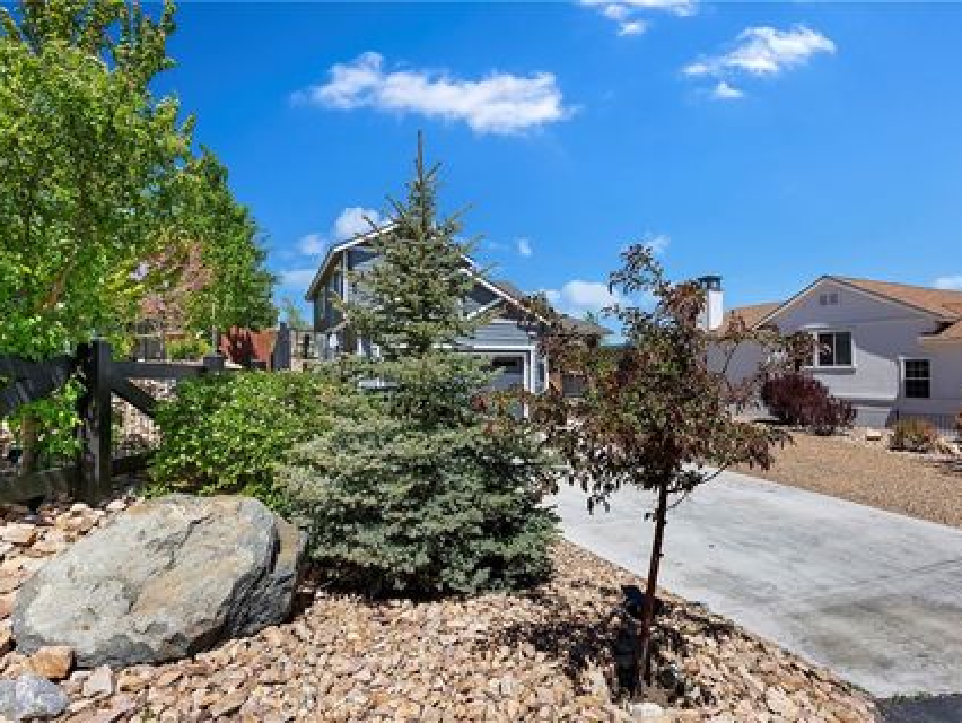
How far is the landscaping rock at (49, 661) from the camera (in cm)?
343.2
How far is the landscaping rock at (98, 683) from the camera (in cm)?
341.2
